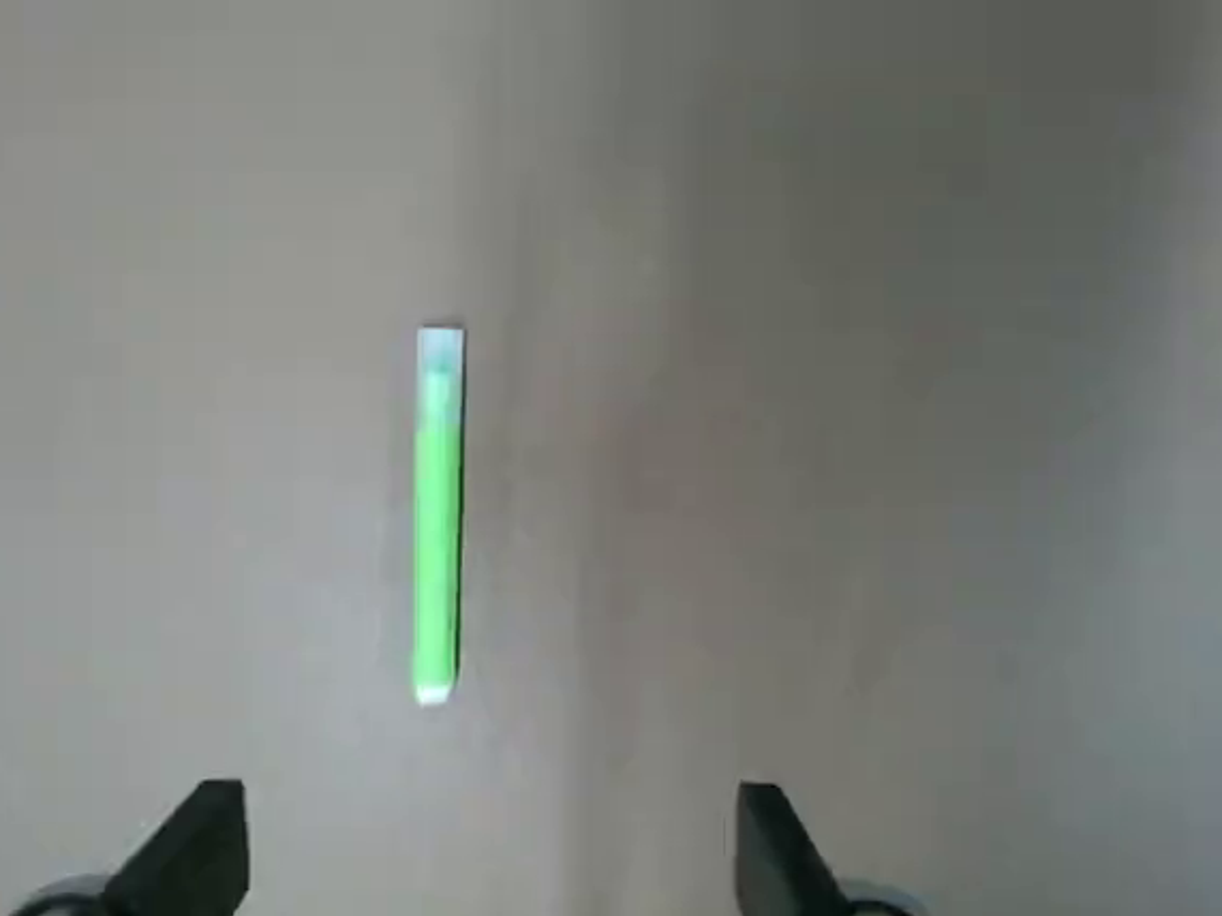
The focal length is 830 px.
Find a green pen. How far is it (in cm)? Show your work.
Pixel: (435, 516)
Opposite edges: (435, 705), (441, 326)
Apparent span = sqrt((441 - 435)**2 + (705 - 326)**2) = 379 px
True span ~ 13.7 cm
Distance from the camera = focal length * true span / apparent span = 830 * 13.7 / 379 = 30.0 cm
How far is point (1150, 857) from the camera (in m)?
0.308
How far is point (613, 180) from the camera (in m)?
0.274
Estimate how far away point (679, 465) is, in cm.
29.0
